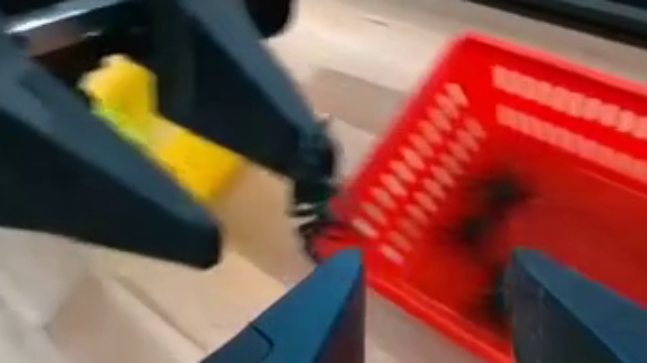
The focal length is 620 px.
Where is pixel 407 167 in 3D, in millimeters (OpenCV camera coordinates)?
(36, -6, 257)

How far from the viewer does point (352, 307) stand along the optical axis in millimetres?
85

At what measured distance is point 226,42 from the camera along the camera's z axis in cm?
15.0

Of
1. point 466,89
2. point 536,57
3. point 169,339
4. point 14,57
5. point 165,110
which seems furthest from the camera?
point 169,339

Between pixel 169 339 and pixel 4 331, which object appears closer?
pixel 169 339

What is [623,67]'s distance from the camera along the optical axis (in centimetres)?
28.1

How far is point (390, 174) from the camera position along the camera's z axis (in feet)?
0.825

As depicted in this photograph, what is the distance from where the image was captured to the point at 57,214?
0.135 metres

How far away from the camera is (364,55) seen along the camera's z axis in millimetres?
348

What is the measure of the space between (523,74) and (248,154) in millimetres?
140

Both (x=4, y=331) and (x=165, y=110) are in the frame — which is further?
(x=4, y=331)

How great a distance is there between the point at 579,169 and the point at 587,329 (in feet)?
0.686

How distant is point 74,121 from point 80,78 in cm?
6.9

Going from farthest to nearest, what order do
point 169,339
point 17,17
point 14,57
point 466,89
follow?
point 169,339 → point 466,89 → point 17,17 → point 14,57

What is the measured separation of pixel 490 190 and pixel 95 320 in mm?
214

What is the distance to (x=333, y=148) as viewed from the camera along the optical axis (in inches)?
5.55

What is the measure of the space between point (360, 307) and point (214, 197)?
0.260 m

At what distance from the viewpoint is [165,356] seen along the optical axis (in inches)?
12.04

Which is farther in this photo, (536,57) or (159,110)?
(536,57)

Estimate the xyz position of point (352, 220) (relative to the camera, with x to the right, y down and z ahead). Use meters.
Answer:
(0.012, 0.015, 0.245)

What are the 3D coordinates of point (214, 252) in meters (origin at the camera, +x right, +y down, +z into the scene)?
(-0.020, 0.013, 0.120)

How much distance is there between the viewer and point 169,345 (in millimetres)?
308
